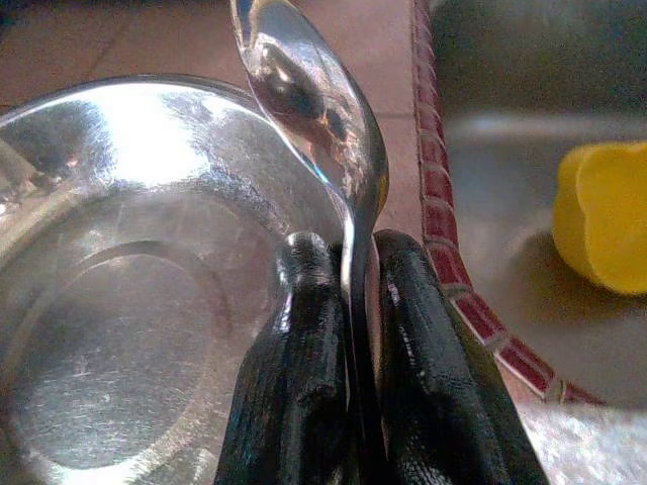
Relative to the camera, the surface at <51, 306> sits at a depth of 15 centimeters.
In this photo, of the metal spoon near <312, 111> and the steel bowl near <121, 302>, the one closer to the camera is the metal spoon.
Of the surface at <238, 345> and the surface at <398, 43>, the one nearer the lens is the surface at <238, 345>.
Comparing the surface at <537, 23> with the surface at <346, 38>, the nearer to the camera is the surface at <346, 38>.
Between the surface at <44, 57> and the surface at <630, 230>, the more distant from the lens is the surface at <630, 230>.
